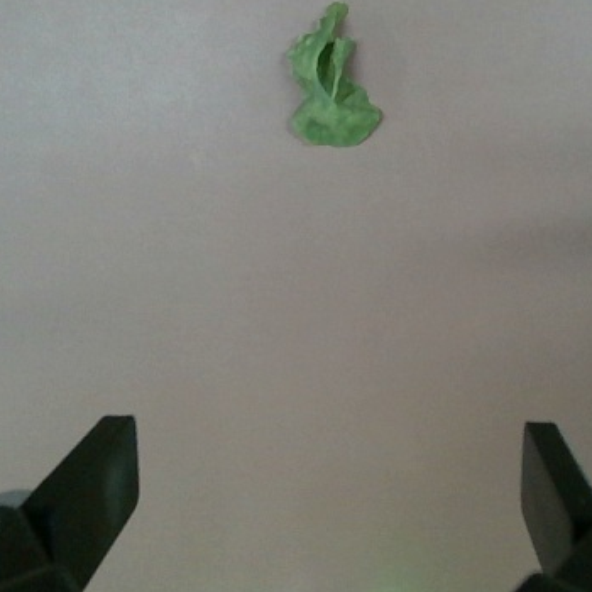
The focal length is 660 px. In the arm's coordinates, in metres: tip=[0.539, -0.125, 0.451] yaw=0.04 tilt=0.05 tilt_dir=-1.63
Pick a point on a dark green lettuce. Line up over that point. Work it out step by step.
Dark green lettuce: pixel (332, 78)
Where the gripper would land: (364, 205)
Gap right in the image ≈ -0.025 m
Gap up in the image ≈ 0.116 m
Image right, in the arm's axes = (cos(yaw), sin(yaw)) = (cos(0.04), sin(0.04)) = (0.999, 0.040)
Image up, in the arm's axes = (-sin(yaw), cos(yaw)) = (-0.040, 0.999)
Move = gap right × image right + gap up × image up = -0.025 × (0.999, 0.040) + 0.116 × (-0.040, 0.999) = (-0.030, 0.115) m
Goal = tip + move = (0.539, -0.125) + (-0.030, 0.115) = (0.509, -0.010) m
Distance to move = √((-0.030)² + 0.115²) = 0.119 m
Lined up before moving (within 0.02 m)? 0.119 ≥ 0.02, so no
